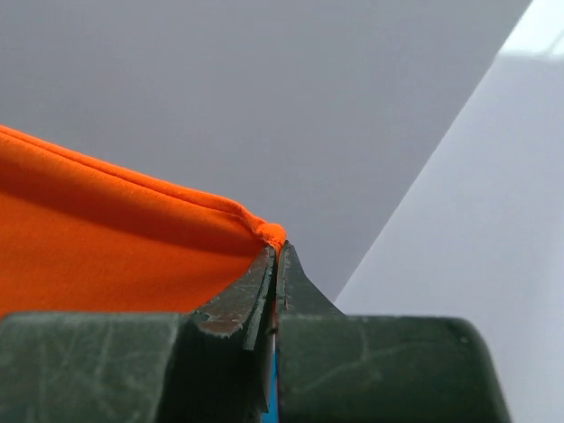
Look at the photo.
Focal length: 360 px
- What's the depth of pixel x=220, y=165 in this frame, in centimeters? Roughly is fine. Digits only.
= 78
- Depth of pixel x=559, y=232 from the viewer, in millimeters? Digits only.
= 424
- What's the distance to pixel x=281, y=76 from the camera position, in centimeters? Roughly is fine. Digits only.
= 68
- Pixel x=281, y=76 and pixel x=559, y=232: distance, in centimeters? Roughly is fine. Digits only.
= 52
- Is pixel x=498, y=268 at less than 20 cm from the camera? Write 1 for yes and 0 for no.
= 0
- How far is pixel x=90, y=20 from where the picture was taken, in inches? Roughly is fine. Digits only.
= 26
